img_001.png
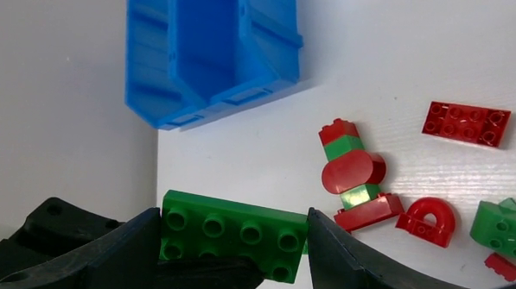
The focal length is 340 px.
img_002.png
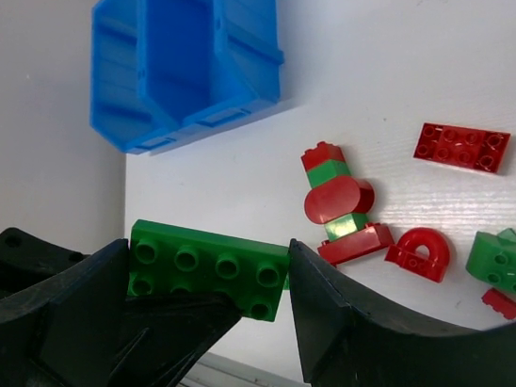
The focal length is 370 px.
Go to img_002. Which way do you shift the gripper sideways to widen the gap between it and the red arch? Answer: left
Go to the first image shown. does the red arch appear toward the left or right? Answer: right
